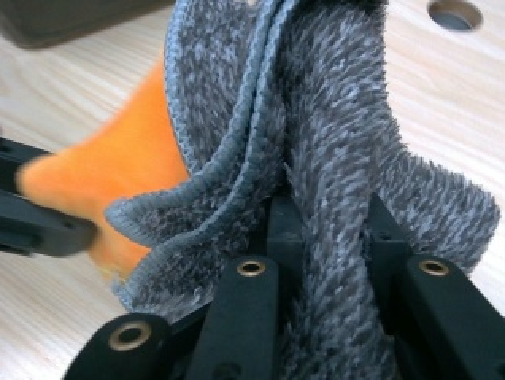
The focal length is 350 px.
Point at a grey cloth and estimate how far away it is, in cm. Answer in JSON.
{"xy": [281, 116], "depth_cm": 8.9}
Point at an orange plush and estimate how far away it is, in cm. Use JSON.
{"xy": [124, 164], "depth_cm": 9.8}
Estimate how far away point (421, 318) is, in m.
0.060
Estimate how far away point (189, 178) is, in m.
0.091
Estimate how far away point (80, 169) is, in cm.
9.7
